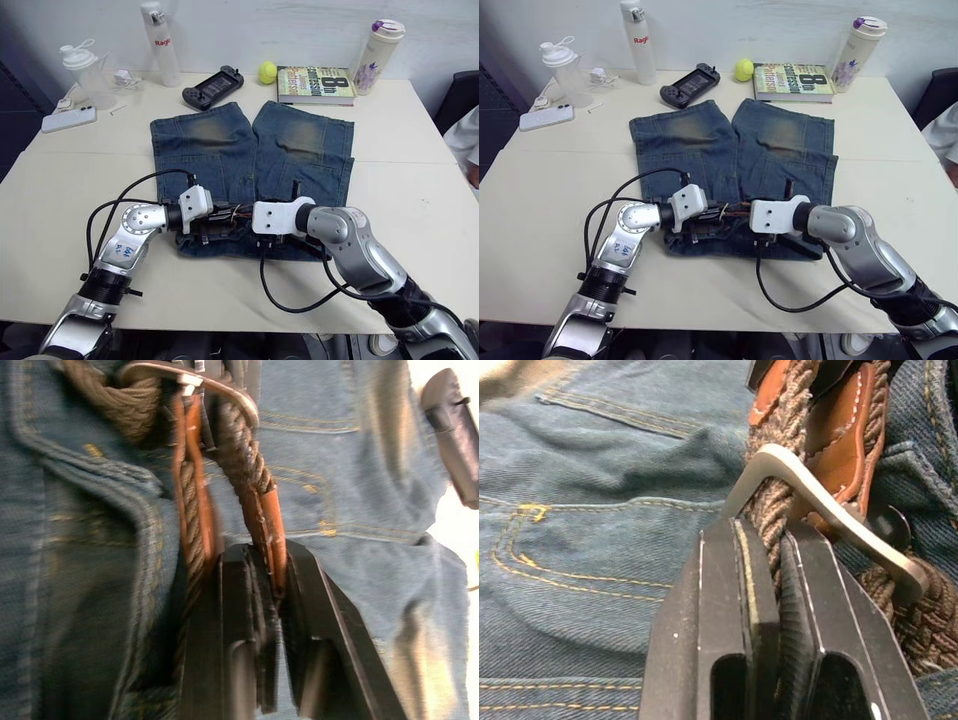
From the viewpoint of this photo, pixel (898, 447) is 10.6 cm away.
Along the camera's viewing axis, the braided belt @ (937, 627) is 8.4 cm out.
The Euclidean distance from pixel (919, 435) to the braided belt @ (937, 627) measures 5.0 cm.
